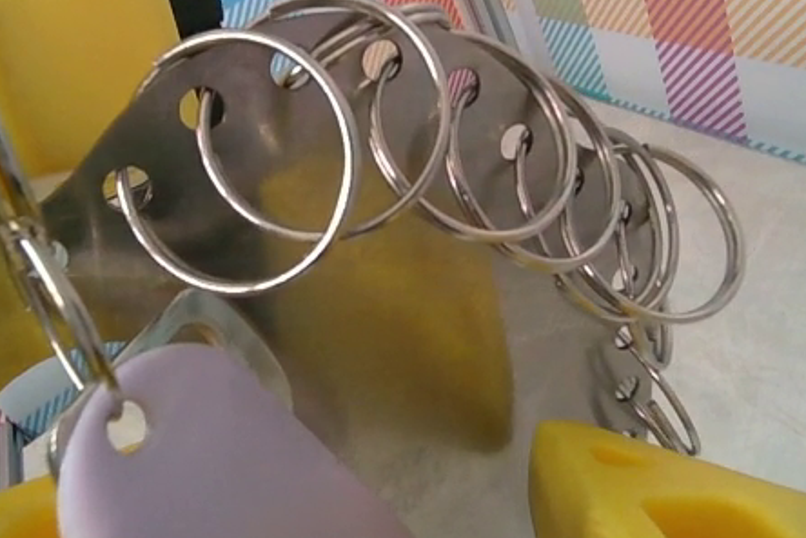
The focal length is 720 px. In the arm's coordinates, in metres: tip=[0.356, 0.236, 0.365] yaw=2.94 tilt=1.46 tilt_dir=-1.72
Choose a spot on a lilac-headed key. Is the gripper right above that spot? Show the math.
Lilac-headed key: at (233, 497)
Where the gripper would land: (378, 458)
Gap right in the image ≈ 0.000 m
Gap up in the image ≈ -0.024 m
Image right, in the arm's axes = (cos(yaw), sin(yaw)) = (cos(2.94), sin(2.94)) = (-0.980, 0.200)
Image up, in the arm's axes = (-sin(yaw), cos(yaw)) = (-0.200, -0.980)
Move = gap right · image right + gap up · image up = 0.000 · (-0.980, 0.200) + (-0.024) · (-0.200, -0.980) = (0.005, 0.024) m
Goal = tip + move = (0.356, 0.236) + (0.005, 0.024) = (0.361, 0.260) m
Length of the move = √(0.005² + 0.024²) = 0.025 m
Lined up (within 0.02 m)? 0.025 ≥ 0.02, so no
